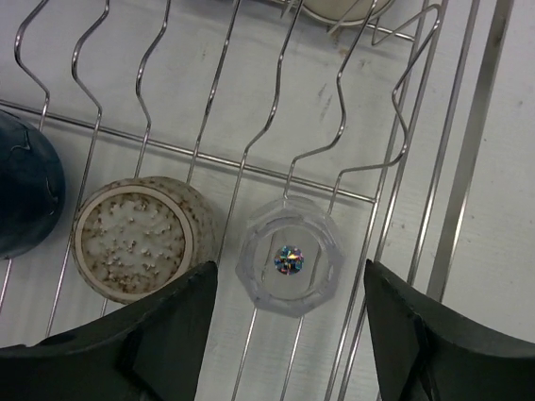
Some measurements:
Operator: If a plan requires the speckled cup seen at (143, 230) to be right of the gripper in the camera view, is that requirement met?
Robot: No.
Operator: To push the speckled cup toward the gripper, which side of it should your hand go on, right or left, as seen from the camera?
Robot: Left.
